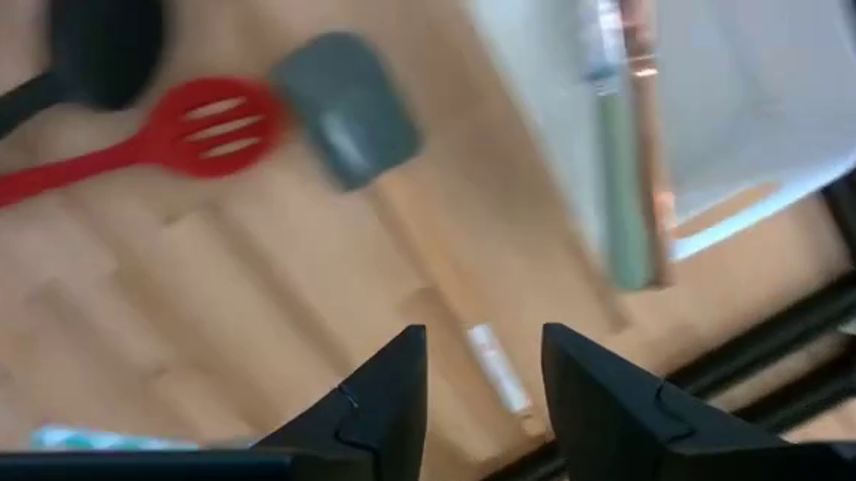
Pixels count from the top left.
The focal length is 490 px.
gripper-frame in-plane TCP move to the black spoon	Left by 19.7 centimetres and up by 8.3 centimetres
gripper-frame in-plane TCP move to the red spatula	Left by 15.7 centimetres and up by 2.4 centimetres
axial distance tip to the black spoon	19.4 centimetres
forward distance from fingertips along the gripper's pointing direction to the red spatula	20.3 centimetres
